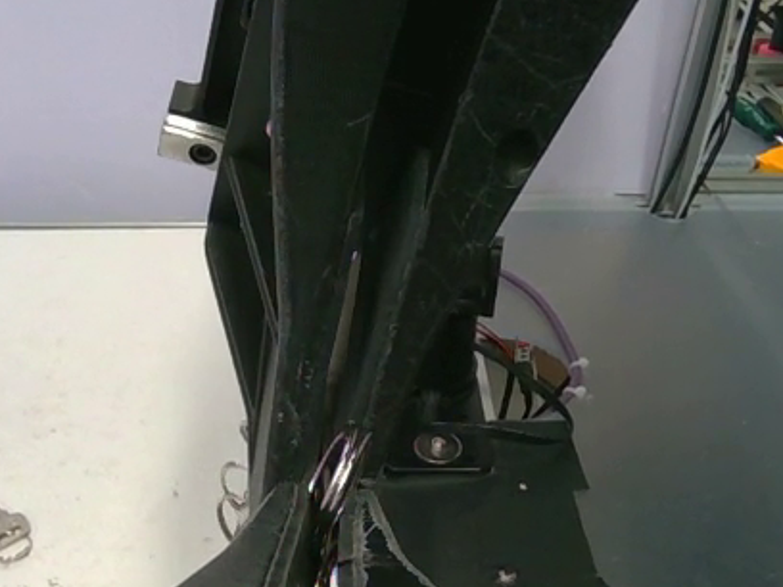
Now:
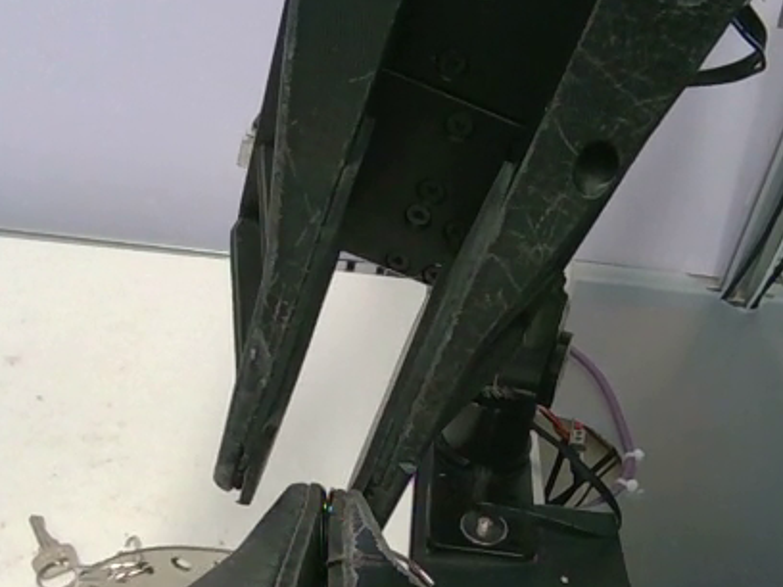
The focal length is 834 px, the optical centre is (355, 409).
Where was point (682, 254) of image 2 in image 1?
[607, 176]
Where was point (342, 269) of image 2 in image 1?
hidden
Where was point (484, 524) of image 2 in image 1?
[438, 444]
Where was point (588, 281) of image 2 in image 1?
[518, 210]
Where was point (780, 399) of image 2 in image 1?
[716, 299]
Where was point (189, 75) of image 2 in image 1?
[92, 45]
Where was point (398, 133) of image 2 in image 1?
moved
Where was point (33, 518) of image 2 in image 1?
out of view
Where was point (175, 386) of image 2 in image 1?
[114, 353]
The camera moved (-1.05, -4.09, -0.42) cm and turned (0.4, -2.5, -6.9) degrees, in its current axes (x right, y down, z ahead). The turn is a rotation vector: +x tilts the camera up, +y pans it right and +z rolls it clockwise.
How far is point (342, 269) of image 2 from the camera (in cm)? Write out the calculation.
Same point in image 1: hidden, so can't triangulate
Estimated depth ≈ 79.4 cm
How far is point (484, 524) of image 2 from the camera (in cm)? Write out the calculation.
Same point in image 1: (438, 444)
Lens distortion: small
Corrected for the turn = (438, 444) rotated by (-0.4, 2.5, 6.9) degrees = (470, 462)
Parallax in y = 462 - 524 = -62 px
Pixels from centre = 462 - 409 = 53 px
Depth = (focal length × move down - pixels from centre × move ahead) / parallax = (834 × (-4.09) - 53 × (-0.42)) / (-62) = (-3411.06 - (-22.26)) / (-62) = -3388.8 / (-62) = 54.7 cm
